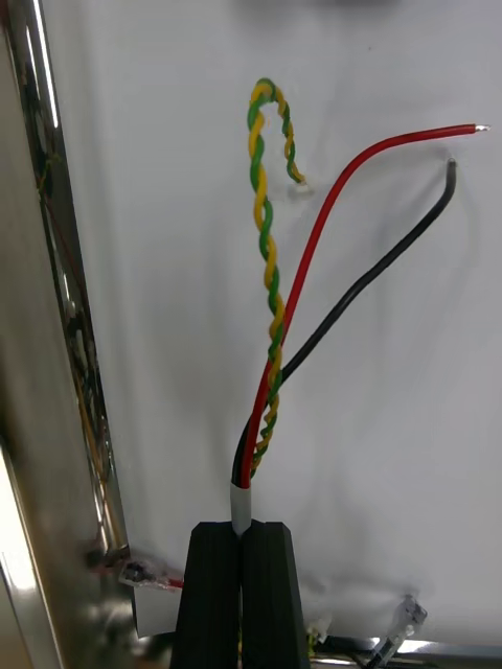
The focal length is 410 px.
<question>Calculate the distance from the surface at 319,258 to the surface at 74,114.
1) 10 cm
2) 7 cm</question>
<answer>2</answer>
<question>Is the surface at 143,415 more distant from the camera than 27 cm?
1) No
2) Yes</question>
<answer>1</answer>
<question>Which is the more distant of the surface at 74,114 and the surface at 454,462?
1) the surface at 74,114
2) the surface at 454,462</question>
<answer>2</answer>
